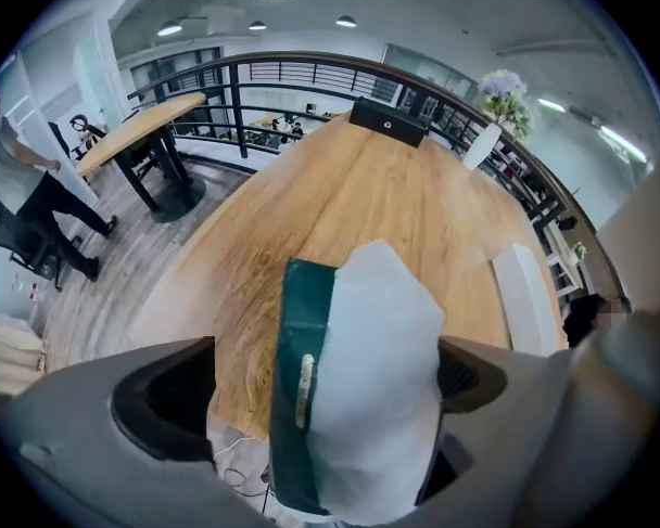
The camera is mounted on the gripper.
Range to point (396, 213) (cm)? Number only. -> 27
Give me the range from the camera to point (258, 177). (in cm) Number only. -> 25
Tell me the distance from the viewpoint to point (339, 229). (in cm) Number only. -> 23
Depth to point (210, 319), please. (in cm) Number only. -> 15
